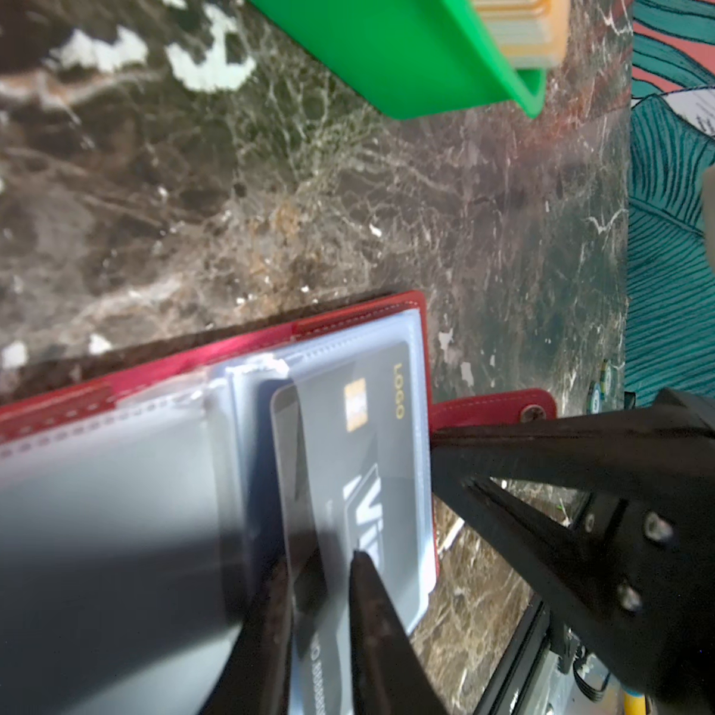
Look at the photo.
Operator: Approach-axis distance from fingertips to the dark credit card seen at [374, 446], please.
Robot: 24 millimetres
Operator: How far laterally do the gripper fingers have to travel to be aligned with the dark credit card seen at [374, 446]?
Robot: 17 millimetres to the right
Operator: Self-check: in my camera frame, up or down to aim at the dark credit card seen at [374, 446]?
Robot: Up
